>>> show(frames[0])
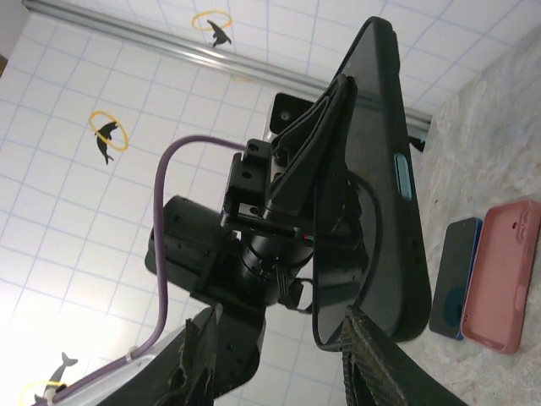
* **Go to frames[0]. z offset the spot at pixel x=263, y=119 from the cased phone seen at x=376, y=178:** 627 mm
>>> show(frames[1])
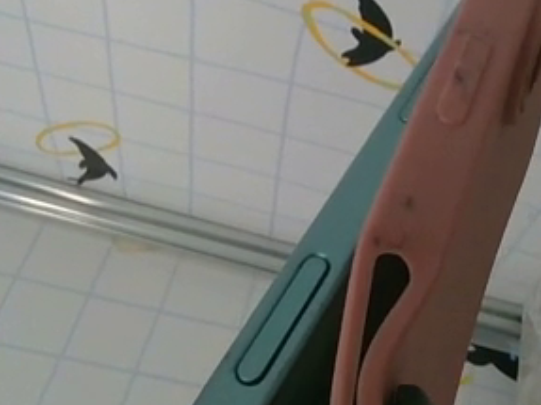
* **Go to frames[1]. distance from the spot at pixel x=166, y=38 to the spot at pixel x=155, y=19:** 20 mm
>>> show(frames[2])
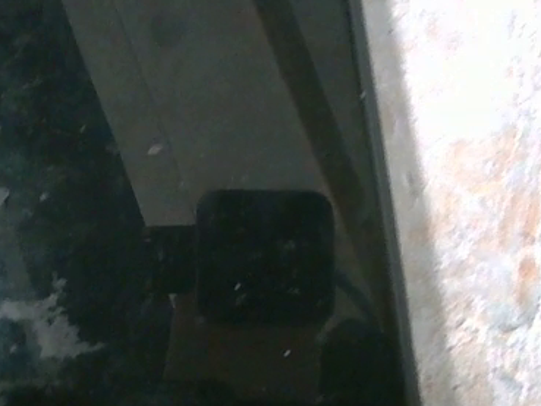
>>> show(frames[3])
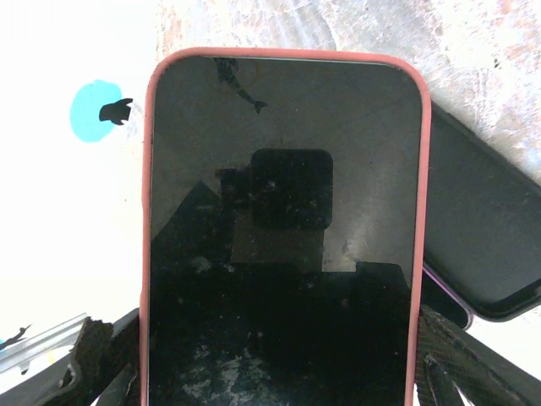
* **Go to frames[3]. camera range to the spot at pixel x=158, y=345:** 84 mm
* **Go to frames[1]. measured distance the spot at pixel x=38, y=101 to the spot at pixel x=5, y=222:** 175 mm
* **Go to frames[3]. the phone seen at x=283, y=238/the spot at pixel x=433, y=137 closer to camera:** the phone seen at x=283, y=238
